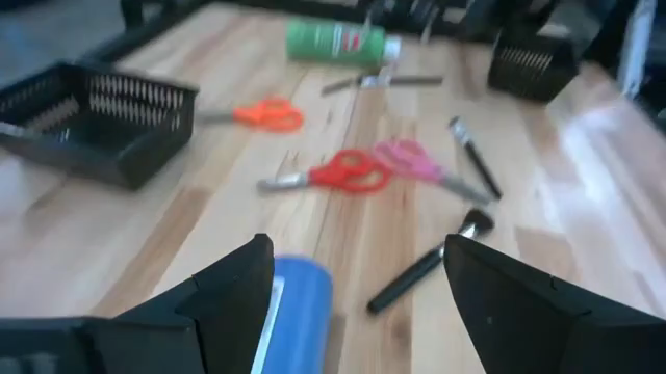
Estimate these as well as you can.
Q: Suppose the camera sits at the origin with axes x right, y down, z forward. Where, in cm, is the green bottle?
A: 0.2, -20.8, 47.1
